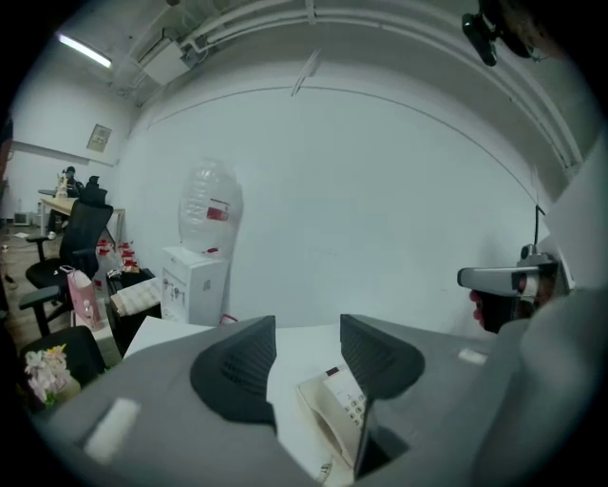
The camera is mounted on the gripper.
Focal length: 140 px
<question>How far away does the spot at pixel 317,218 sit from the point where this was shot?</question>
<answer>72.7 cm.</answer>
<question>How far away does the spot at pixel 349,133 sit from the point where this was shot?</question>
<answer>67.8 cm.</answer>
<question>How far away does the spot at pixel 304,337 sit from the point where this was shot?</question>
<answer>48.7 cm.</answer>
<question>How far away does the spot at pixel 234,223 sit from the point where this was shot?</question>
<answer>80.3 cm.</answer>
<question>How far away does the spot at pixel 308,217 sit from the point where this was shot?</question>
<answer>73.6 cm.</answer>
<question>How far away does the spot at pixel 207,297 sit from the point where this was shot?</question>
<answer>69.2 cm.</answer>
